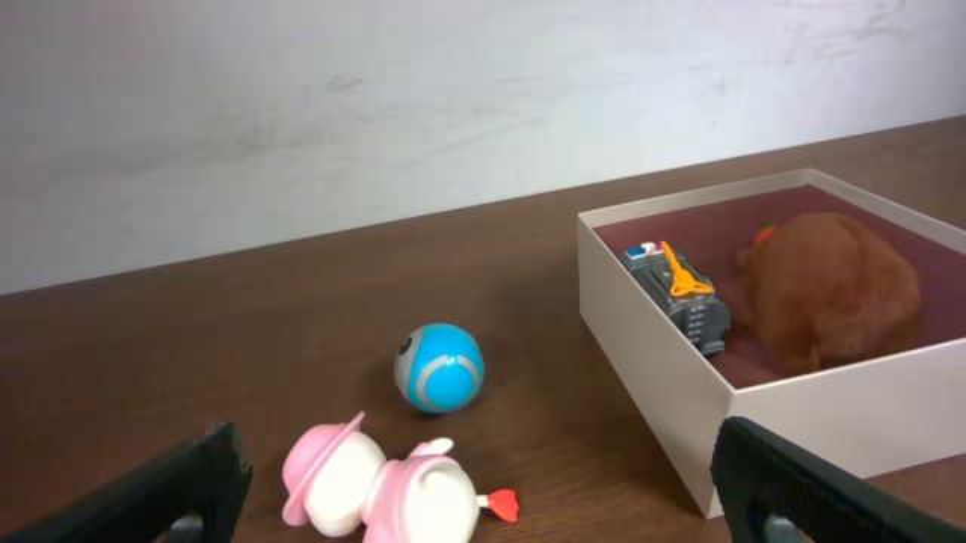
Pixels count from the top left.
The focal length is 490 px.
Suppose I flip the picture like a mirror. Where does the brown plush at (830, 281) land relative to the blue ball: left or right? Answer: left
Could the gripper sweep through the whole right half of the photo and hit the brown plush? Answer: yes
